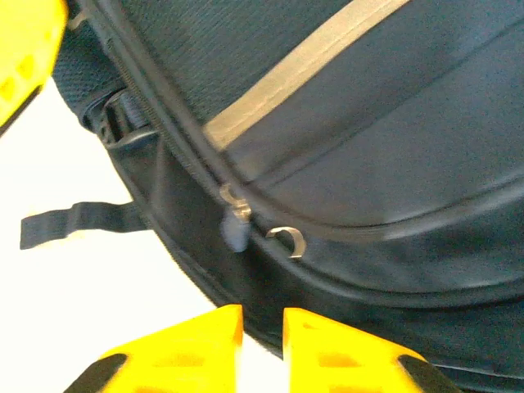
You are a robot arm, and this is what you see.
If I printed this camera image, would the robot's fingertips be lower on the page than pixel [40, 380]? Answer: no
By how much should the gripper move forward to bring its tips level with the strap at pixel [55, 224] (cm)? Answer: 14.0 cm
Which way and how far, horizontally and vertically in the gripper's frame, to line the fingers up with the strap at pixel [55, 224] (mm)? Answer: left: 158 mm, then down: 46 mm
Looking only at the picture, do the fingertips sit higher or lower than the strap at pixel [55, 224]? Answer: lower
